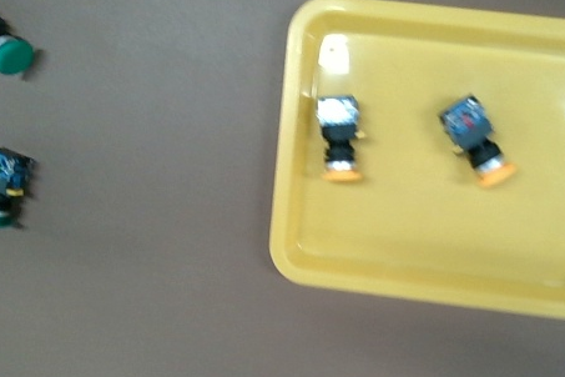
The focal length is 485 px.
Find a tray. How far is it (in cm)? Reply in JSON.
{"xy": [449, 288], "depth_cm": 47.4}
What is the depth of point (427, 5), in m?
0.416
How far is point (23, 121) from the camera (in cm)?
49.0
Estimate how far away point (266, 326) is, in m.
0.516
